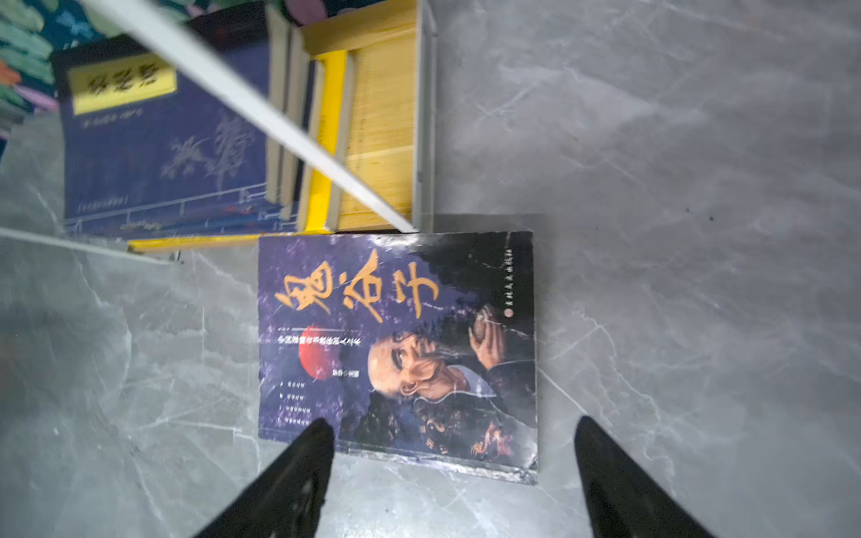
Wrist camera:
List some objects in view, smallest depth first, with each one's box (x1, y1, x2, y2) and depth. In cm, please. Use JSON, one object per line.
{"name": "white metal rod", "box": [83, 0, 417, 233], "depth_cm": 8.0}
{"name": "dark purple book", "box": [258, 232, 537, 484], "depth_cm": 21.0}
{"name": "blue book", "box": [52, 2, 288, 237], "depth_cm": 22.1}

